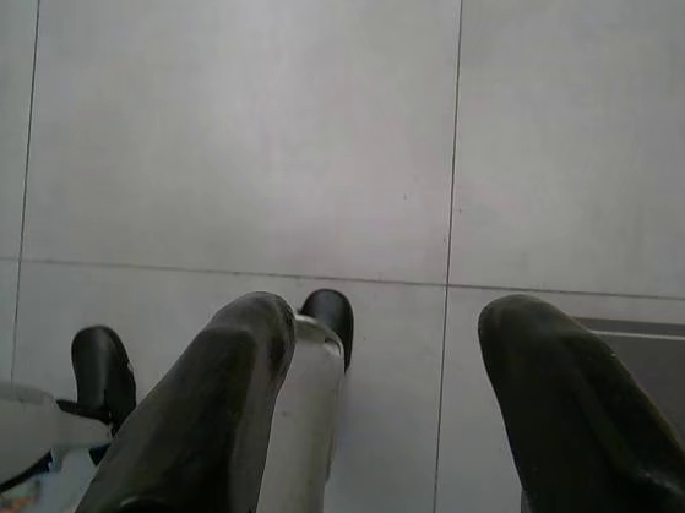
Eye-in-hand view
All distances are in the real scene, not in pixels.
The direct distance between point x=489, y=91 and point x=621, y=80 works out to 6.5 inches.
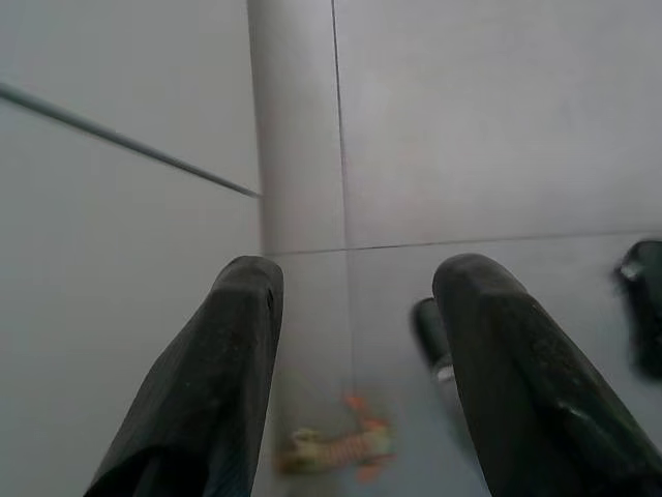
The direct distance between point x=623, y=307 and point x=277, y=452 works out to 21.9 inches.
